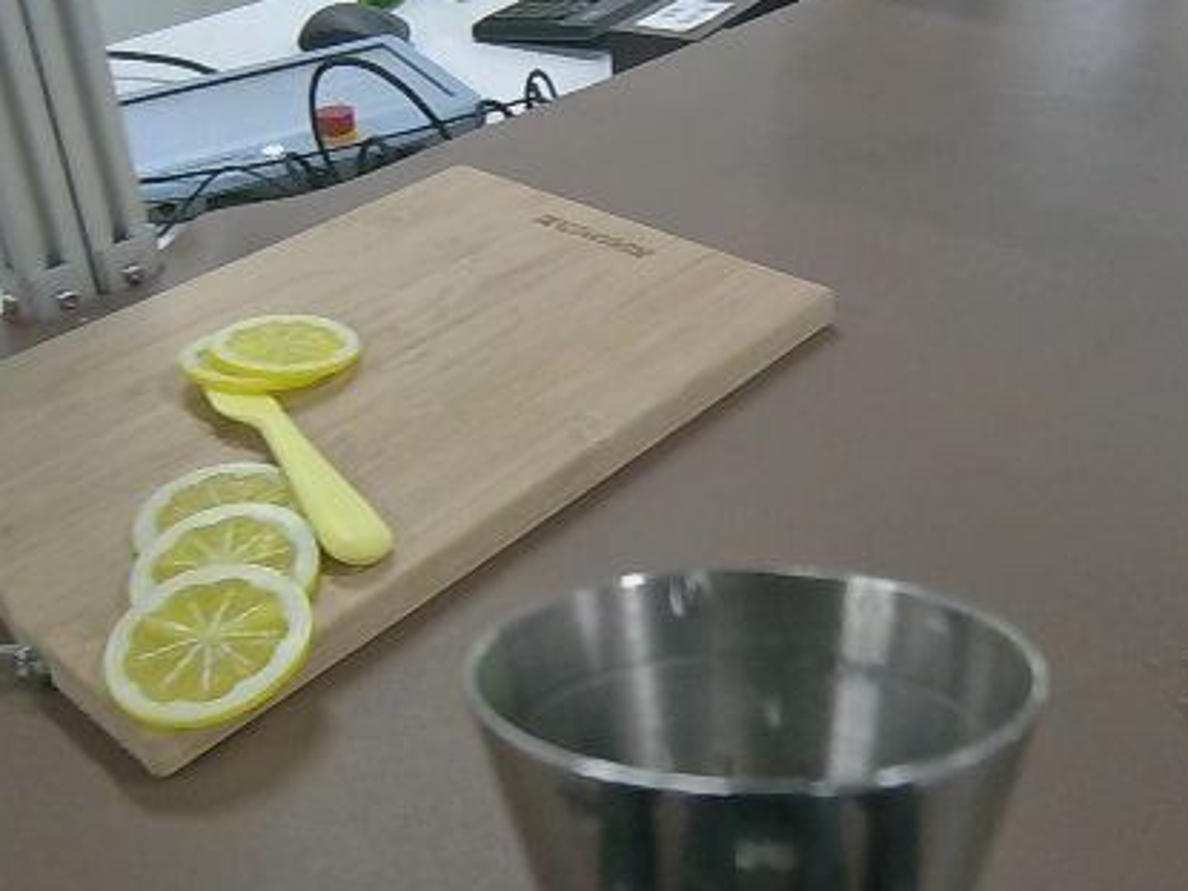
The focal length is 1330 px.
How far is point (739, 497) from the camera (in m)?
0.474
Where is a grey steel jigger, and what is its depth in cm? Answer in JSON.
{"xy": [711, 800], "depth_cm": 9.9}
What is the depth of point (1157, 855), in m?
0.339
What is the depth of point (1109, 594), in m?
0.422
